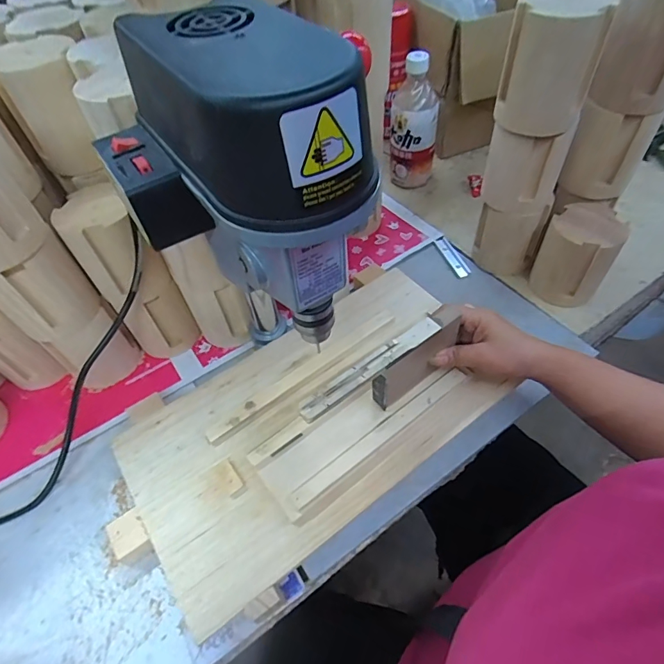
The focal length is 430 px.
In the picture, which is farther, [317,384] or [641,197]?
[641,197]

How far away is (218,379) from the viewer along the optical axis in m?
0.474

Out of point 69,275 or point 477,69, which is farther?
point 477,69

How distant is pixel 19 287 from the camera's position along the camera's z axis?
388 millimetres

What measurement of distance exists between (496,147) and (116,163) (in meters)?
0.368

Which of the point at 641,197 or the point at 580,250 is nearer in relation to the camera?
the point at 580,250

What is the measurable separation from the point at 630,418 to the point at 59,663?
0.520 metres

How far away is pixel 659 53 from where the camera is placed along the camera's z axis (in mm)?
436

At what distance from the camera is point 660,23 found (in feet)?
1.337

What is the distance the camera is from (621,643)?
6.92 inches

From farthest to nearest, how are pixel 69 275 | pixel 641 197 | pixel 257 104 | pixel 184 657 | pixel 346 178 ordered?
1. pixel 641 197
2. pixel 69 275
3. pixel 184 657
4. pixel 346 178
5. pixel 257 104

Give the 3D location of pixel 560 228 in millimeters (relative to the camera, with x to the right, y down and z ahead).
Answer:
(256, -116, 481)

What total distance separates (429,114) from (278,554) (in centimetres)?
58.9

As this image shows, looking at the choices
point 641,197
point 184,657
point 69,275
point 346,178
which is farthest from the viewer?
point 641,197

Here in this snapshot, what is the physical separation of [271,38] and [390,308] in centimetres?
34.7

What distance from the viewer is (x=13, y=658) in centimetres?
35.7

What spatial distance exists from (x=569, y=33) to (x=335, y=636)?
0.694m

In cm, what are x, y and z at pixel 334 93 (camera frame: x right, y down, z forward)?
(0.1, -9.9, 17.7)

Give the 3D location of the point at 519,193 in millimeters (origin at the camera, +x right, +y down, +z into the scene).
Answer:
(213, -157, 488)

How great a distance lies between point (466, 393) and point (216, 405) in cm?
26.0

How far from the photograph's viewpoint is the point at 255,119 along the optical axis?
0.177m

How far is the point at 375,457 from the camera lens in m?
0.397

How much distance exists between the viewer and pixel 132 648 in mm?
356
